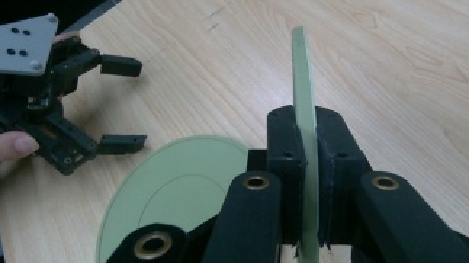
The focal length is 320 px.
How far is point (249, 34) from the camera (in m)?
0.36
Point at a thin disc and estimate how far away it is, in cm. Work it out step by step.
Position in the image: (173, 191)
Edges: (99, 237), (243, 147)
Span in pixels = sqrt((243 - 99)**2 + (237 - 147)**2) = 170 px
Actual span ~ 14.4 cm
Distance = focal length * actual span / span in pixels = 320 * 14.4 / 170 = 27.1 cm
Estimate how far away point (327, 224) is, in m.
0.08
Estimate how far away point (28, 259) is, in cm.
28.6
